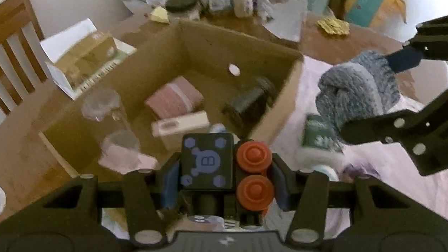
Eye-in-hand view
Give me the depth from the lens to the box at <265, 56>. Somewhere near 38.0 centimetres.
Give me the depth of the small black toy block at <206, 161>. Somewhere near 13.9 centimetres.
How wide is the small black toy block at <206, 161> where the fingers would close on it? Around 2.9 centimetres, I'd say.
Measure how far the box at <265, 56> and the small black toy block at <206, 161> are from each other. ~26.6 centimetres
